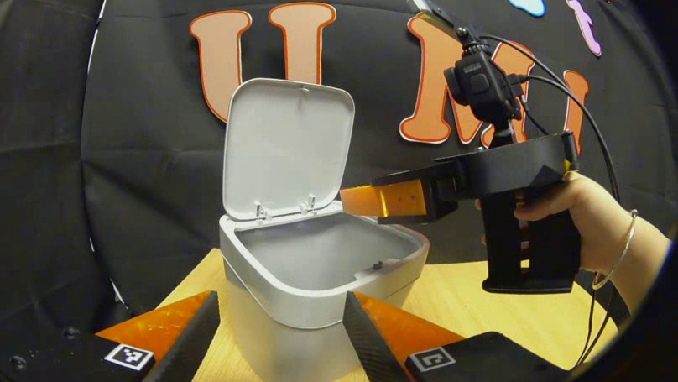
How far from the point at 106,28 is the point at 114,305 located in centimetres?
94.7

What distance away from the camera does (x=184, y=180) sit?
575 mm

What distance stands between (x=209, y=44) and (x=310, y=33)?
0.751 ft

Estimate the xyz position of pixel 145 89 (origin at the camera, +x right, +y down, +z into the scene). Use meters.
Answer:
(-0.436, -0.265, 0.460)

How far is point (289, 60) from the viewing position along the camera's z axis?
466mm

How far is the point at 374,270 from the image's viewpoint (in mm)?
265

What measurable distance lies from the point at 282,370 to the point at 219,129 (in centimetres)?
54.8

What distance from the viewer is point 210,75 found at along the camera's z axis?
1.600 ft

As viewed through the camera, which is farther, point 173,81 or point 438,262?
point 438,262

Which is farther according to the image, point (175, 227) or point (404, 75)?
point (175, 227)

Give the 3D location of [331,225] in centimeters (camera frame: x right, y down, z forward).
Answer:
(-1.1, 6.9, 47.0)

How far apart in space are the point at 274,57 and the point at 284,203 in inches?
13.58

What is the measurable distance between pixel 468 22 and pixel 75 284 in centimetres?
125.4

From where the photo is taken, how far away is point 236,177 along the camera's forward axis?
32.2 centimetres

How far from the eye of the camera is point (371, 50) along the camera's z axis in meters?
0.49

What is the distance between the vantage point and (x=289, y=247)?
0.43 meters

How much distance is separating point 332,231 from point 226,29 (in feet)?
1.71

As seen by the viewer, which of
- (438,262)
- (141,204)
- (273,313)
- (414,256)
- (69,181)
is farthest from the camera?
(438,262)

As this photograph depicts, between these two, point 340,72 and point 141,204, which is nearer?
point 340,72

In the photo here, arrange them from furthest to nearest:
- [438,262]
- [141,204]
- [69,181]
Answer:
[438,262] → [141,204] → [69,181]

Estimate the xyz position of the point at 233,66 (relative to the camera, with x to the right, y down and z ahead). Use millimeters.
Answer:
(-213, -299, 481)

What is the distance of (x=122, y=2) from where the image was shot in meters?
0.34

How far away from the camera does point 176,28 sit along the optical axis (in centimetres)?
42.6
